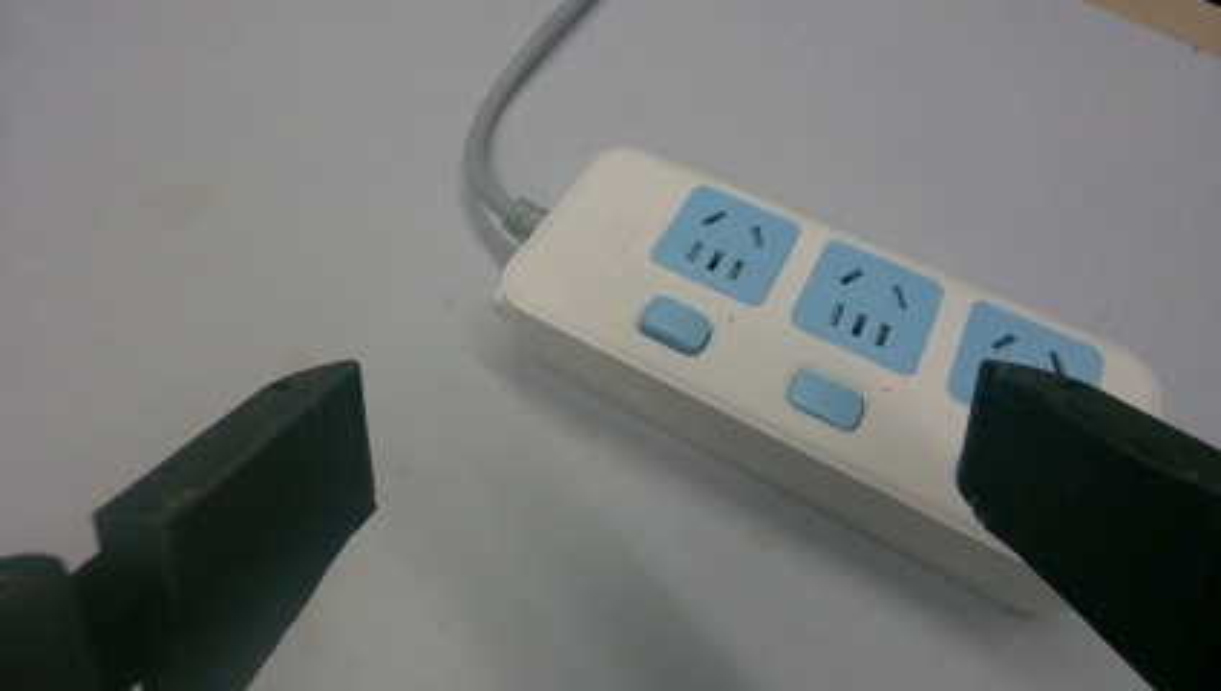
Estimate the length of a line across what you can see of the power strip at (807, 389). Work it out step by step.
Real span ~ 7.5 cm
Edge pixels: (764, 477), (878, 247)
Span in the image = sqrt((878 - 764)**2 + (477 - 247)**2) = 257 px
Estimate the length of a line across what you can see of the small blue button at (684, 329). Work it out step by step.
Real span ~ 1.7 cm
Edge pixels: (647, 311), (706, 340)
Span in the image = sqrt((706 - 647)**2 + (340 - 311)**2) = 66 px
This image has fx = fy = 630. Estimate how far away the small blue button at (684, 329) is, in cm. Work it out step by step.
Depth = focal length * real span / span in the image = 630 * 1.7 / 66 = 16.2 cm
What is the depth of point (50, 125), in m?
0.241
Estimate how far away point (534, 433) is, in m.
0.180
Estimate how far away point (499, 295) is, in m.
0.176
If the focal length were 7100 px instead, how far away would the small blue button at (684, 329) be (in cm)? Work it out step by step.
Depth = focal length * real span / span in the image = 7100 * 1.7 / 66 = 182.9 cm
